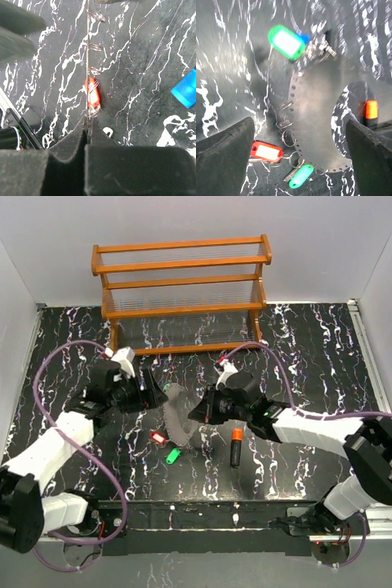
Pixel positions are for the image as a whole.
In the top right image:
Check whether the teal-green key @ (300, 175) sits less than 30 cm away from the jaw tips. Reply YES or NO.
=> YES.
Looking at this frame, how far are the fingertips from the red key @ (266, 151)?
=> ~11.9 cm.
